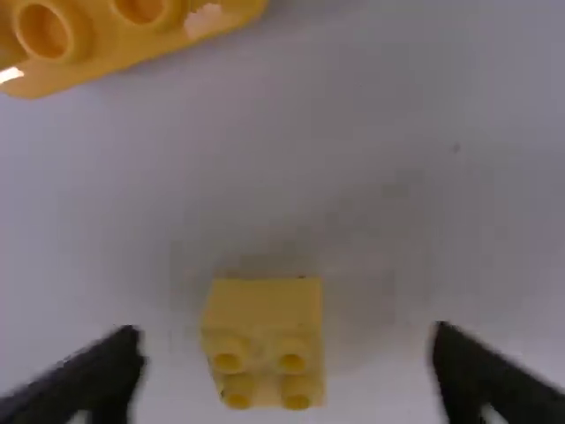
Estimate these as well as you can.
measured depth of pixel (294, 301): 9.0 centimeters
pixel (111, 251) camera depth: 10.2 centimeters
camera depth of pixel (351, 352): 11.7 centimeters
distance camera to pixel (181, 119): 7.9 centimeters
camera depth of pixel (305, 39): 6.9 centimeters
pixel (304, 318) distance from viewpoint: 8.5 centimeters
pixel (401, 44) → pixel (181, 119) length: 4.9 centimeters
